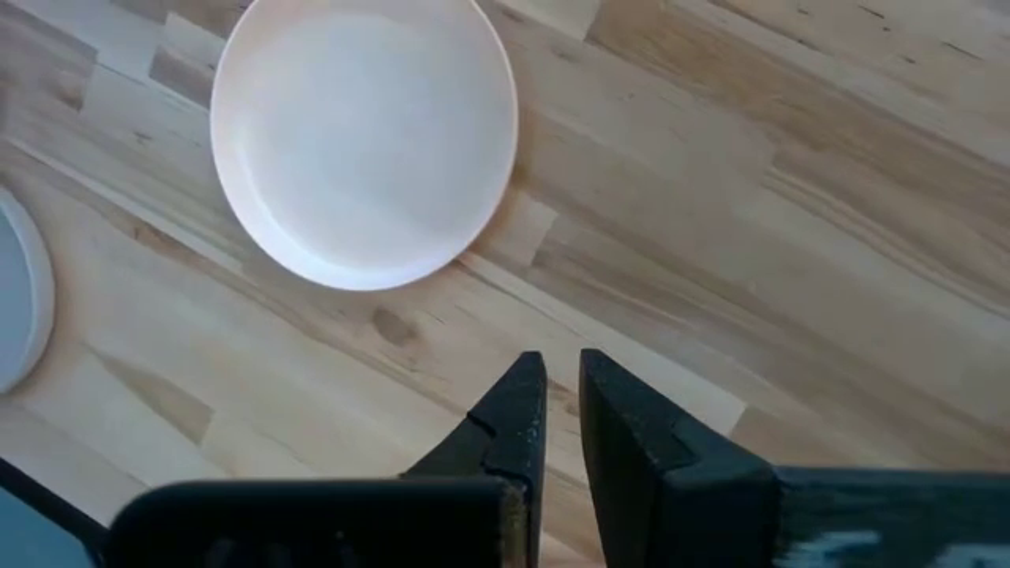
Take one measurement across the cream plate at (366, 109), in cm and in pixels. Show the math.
True span ≈ 18.3 cm
Edges: (213, 145), (515, 145)
Apparent span = 515 − 213 = 302 px
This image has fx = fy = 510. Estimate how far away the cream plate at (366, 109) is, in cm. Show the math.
Distance = focal length × true span / apparent span = 510 × 18.3 / 302 = 30.9 cm
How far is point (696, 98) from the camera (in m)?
0.271
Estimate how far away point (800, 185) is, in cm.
26.7
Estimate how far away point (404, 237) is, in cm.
30.9
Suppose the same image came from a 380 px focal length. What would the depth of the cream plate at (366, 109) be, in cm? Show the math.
Distance = focal length × true span / apparent span = 380 × 18.3 / 302 = 23.0 cm
